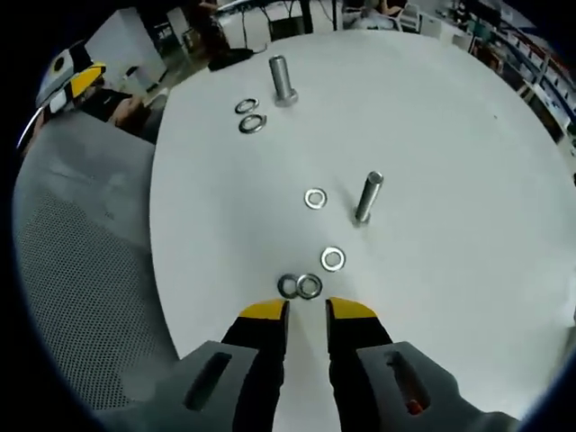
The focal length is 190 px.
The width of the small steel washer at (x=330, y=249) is 0.018 metres.
